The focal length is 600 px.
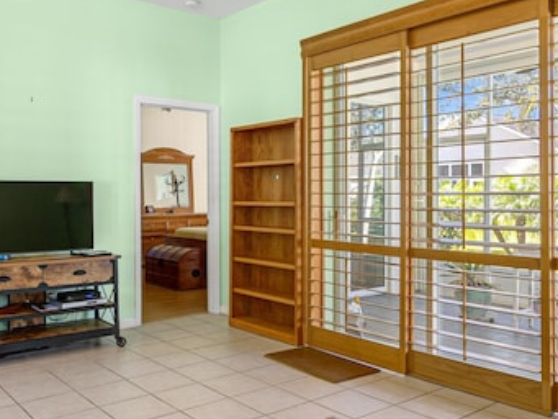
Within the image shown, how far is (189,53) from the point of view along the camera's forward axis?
634cm

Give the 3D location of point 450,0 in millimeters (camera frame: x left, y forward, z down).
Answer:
(-1104, 3881, -1326)

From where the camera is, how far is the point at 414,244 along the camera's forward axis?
4.16 meters

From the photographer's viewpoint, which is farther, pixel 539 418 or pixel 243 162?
pixel 243 162

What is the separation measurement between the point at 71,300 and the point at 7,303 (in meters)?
0.54

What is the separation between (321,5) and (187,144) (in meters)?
5.66

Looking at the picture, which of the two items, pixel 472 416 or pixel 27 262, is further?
pixel 27 262

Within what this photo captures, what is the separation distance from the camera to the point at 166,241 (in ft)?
30.0

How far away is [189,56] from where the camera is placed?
20.8 feet

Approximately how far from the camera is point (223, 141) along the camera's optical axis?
21.3 ft

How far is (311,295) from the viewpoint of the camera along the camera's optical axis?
5.01m

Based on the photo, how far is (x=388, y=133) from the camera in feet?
14.3

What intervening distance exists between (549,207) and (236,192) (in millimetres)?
3239

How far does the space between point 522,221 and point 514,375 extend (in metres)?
0.93

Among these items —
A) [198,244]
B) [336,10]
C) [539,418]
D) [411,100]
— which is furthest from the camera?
[198,244]

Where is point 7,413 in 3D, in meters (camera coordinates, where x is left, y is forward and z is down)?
(1.60, 3.62, 1.21)

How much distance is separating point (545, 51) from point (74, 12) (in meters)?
4.11

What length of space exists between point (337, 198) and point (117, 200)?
86.6 inches

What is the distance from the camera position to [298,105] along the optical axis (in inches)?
216

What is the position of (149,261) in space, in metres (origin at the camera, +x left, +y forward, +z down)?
(1.87, 8.95, 0.77)

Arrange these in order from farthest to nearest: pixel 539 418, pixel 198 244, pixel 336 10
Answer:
pixel 198 244, pixel 336 10, pixel 539 418

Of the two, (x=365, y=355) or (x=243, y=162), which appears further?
(x=243, y=162)

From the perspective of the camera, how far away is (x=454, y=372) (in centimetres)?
380
